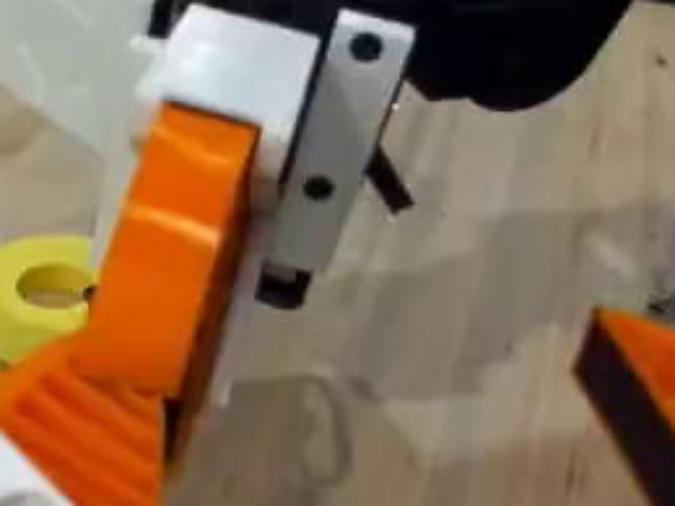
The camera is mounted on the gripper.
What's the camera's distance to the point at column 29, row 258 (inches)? 17.8 in
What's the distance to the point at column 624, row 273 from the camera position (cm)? 54.7 cm
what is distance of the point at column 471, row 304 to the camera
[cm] 50.4 cm
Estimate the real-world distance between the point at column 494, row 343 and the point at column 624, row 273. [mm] 107 mm
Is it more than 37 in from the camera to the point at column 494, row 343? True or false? false
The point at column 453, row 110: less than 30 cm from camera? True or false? false
